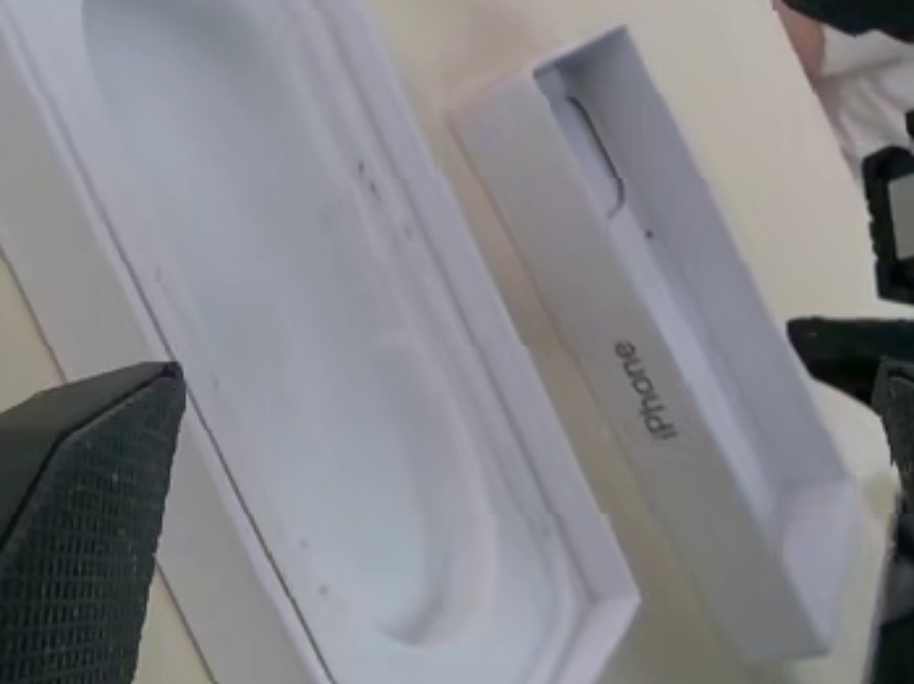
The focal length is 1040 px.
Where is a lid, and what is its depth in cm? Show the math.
Pixel: (687, 436)
Edge pixels: (535, 68), (832, 635)
Apparent span = √((832 − 535)² + (635 − 68)²) = 640 px
True span ≈ 19.4 cm
Depth = focal length × true span / apparent span = 1040 × 19.4 / 640 = 31.5 cm
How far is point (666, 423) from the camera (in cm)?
28.8
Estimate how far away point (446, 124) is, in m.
0.28
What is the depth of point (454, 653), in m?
0.19
